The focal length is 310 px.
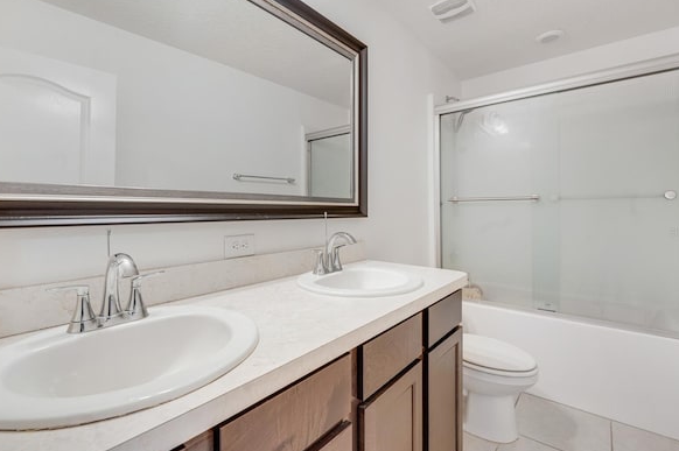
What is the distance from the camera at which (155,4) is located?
2.99ft

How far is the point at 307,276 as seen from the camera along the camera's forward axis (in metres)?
1.18

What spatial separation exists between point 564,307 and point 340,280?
159 cm

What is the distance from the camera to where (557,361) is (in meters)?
1.78

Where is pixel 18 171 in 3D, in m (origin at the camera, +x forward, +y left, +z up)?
(0.68, 0.69, 0.11)

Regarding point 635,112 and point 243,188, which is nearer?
point 243,188

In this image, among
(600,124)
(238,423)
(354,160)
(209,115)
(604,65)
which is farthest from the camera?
(604,65)

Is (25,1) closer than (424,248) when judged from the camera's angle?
Yes

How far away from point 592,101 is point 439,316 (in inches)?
70.3

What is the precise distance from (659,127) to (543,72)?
1.02 m

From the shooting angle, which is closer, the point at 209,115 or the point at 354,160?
the point at 209,115

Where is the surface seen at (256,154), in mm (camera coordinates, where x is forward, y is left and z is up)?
(1151, 305, 259)

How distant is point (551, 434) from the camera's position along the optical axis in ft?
5.02

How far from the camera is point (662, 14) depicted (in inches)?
75.2

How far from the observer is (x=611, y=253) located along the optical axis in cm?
186

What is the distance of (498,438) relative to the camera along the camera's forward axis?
148 cm

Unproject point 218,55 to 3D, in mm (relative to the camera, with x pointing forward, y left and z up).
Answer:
(1045, 398, 560)

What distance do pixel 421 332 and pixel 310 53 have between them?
47.3 inches

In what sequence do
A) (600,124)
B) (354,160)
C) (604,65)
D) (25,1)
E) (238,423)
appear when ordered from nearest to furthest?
(238,423) < (25,1) < (354,160) < (600,124) < (604,65)

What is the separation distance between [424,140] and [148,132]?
1.84 metres

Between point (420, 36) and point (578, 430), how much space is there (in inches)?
95.9

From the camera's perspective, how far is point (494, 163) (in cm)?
223

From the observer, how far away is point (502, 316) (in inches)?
77.9
